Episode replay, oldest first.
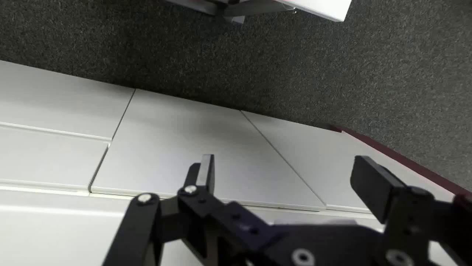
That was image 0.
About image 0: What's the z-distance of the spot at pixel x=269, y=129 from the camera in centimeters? About 89.1 centimeters.
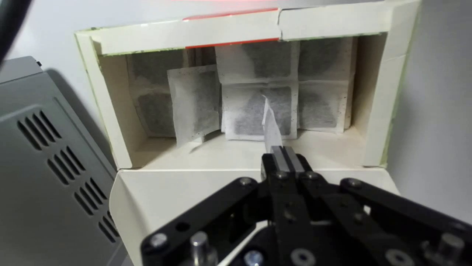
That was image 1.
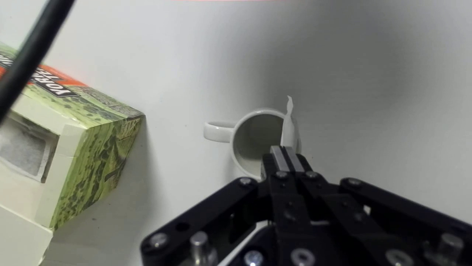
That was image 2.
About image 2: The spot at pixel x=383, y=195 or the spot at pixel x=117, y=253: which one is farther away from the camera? The spot at pixel x=117, y=253, by depth.
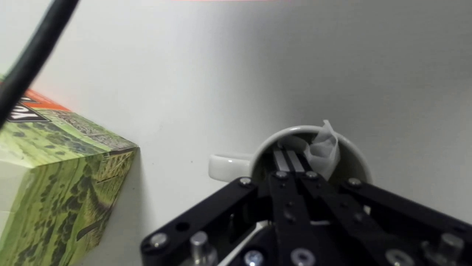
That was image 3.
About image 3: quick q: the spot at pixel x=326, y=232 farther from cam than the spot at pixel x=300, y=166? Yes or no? no
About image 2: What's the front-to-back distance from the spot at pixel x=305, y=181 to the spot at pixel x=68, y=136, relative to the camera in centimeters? Estimated 13.7 centimeters.
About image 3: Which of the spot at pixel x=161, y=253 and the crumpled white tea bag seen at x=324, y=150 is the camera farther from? The more distant is the crumpled white tea bag seen at x=324, y=150.
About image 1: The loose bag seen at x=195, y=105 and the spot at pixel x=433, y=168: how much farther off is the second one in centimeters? My estimate is 7.7 centimeters.
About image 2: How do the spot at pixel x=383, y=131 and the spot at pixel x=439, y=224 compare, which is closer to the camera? The spot at pixel x=439, y=224 is nearer the lens.
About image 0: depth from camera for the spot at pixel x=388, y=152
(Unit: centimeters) Estimated at 99.4 centimeters.
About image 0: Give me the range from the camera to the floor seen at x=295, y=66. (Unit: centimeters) It's 97.1 centimeters away.
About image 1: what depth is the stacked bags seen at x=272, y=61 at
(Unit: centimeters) Around 26.1 centimeters.
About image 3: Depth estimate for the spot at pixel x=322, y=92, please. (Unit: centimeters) 24.7 centimeters.
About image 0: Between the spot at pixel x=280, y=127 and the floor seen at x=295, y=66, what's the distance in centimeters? 22.7 centimeters or so.
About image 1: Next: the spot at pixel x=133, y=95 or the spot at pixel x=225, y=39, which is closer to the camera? the spot at pixel x=225, y=39
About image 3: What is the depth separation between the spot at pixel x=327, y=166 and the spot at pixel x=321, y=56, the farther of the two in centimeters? About 8.9 centimeters.
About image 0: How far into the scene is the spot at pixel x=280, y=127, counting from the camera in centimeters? It's 95.4 centimeters away.
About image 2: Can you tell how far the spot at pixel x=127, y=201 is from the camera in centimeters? 41.0 centimeters from the camera.
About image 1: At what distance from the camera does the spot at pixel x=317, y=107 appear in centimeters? It's 28.4 centimeters away.
